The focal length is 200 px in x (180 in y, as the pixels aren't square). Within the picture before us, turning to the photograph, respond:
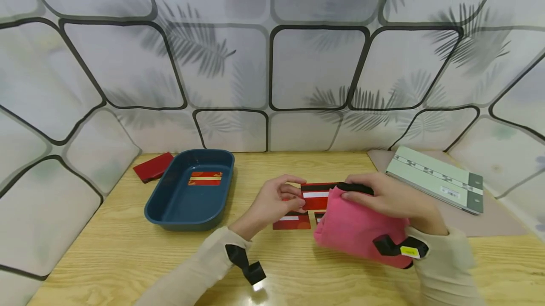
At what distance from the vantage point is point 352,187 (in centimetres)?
32.6

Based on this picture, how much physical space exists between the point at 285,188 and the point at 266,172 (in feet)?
0.65

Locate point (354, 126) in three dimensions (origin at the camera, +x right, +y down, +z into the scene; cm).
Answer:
(22.6, -7.9, 56.2)

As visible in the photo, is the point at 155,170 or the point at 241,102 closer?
the point at 241,102

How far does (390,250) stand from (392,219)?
5.1 cm

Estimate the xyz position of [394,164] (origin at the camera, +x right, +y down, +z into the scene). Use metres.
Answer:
(0.347, 0.036, 0.578)

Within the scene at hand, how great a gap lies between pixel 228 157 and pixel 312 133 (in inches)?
9.67

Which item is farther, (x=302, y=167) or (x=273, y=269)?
(x=302, y=167)

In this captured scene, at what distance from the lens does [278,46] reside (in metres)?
0.40

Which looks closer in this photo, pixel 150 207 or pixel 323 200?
pixel 323 200

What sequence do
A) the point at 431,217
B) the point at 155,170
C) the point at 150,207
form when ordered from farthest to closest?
1. the point at 155,170
2. the point at 150,207
3. the point at 431,217

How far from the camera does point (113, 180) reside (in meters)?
0.54

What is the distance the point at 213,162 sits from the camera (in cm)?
56.4

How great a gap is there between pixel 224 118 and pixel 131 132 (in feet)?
0.87

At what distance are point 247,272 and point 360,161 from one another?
47.2cm

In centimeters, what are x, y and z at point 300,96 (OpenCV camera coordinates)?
(6.7, -14.9, 48.6)

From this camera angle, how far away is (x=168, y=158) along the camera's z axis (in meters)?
0.61

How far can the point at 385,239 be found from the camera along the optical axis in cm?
31.4

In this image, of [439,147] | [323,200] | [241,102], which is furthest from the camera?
[439,147]

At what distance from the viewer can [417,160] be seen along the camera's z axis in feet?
1.96

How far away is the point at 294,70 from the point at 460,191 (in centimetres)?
53.3

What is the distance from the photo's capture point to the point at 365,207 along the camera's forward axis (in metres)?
0.32

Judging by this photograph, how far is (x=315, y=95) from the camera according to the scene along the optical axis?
487 mm
